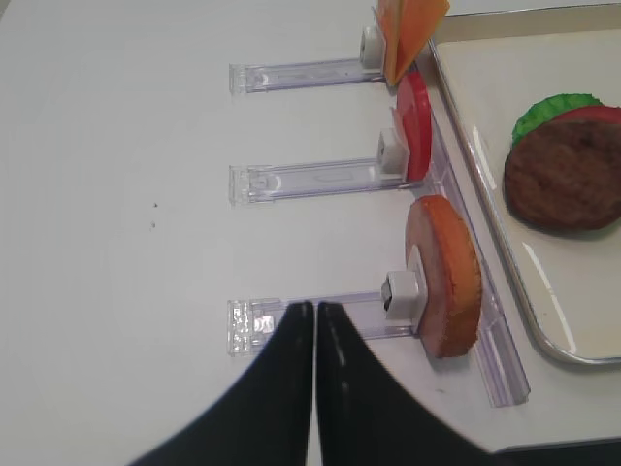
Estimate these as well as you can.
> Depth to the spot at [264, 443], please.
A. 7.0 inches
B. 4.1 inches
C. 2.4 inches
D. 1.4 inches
C. 2.4 inches
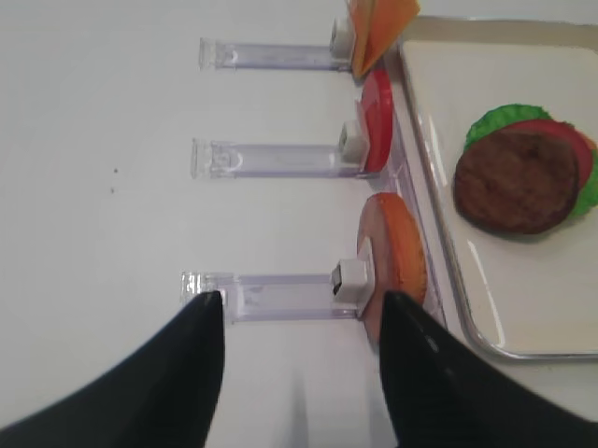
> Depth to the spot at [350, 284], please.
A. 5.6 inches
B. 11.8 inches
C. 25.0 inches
B. 11.8 inches
